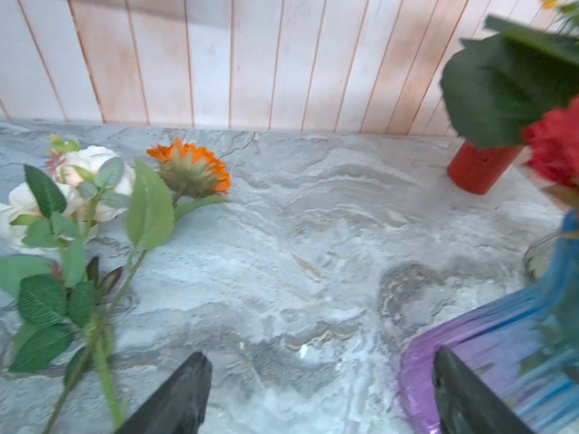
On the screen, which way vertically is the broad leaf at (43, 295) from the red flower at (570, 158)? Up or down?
down
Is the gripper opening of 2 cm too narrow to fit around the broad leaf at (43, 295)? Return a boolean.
true
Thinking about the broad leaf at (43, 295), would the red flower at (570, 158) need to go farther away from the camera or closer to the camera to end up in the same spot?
farther
